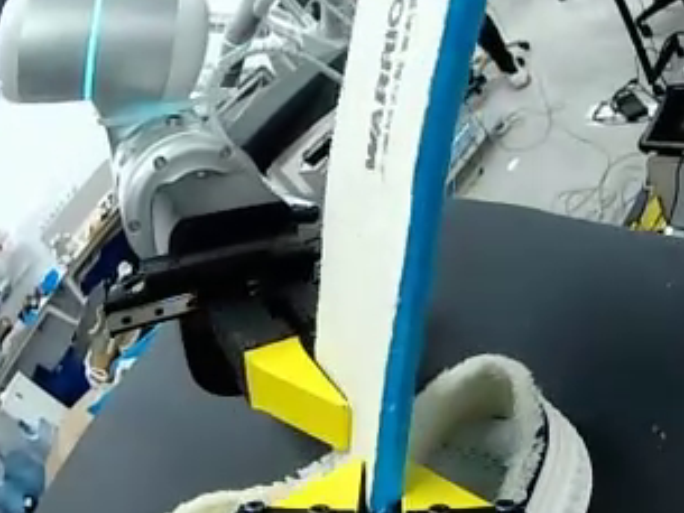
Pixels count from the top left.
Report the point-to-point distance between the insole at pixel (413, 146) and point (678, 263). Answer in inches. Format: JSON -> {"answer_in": 7.1}
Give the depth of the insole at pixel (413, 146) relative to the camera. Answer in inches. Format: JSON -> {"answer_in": 3.1}
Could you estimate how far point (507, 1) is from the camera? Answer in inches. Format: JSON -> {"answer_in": 132.8}
